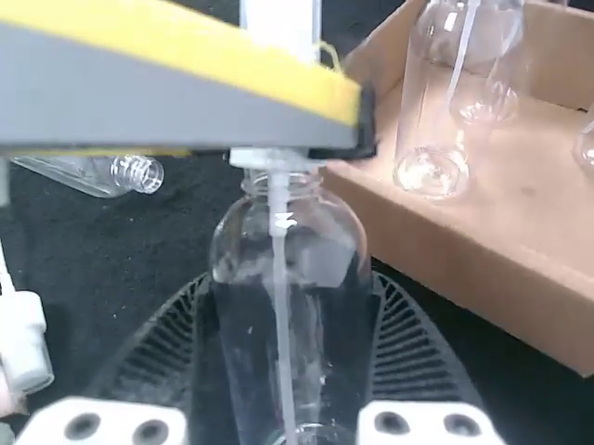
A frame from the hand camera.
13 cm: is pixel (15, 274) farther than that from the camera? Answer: yes
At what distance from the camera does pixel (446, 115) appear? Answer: 17.4 cm
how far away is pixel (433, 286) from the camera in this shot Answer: 18.7 cm
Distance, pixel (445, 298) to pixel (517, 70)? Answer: 14.4 cm
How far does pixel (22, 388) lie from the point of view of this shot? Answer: 18.0 cm
